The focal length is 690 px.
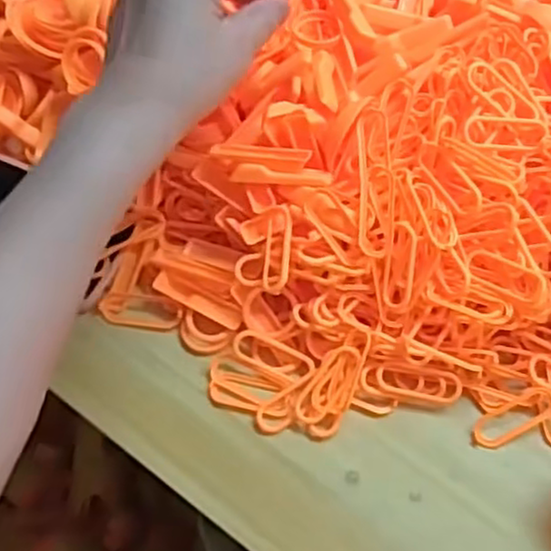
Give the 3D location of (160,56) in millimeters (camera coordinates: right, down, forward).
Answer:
(-51, -105, 346)

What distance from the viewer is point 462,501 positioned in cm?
39.8

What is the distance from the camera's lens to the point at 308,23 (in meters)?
0.47

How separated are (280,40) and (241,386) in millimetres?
225

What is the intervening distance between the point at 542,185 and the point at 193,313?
0.23 m

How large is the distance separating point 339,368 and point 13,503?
52.2 cm

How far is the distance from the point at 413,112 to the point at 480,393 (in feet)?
0.59

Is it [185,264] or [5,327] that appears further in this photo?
[185,264]

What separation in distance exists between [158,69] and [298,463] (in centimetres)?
23.6

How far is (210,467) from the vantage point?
0.43 metres

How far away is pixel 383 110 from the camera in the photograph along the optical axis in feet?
1.38

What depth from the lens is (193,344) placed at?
18.29 inches

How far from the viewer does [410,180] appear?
1.319 ft

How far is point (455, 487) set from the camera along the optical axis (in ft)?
1.32

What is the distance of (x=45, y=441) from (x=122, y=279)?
0.41m

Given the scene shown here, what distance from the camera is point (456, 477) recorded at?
1.329 feet

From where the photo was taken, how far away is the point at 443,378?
418 millimetres

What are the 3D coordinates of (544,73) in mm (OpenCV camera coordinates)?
(169, -128, 404)

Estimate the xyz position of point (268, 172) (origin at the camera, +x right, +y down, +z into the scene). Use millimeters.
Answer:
(-1, -63, 430)
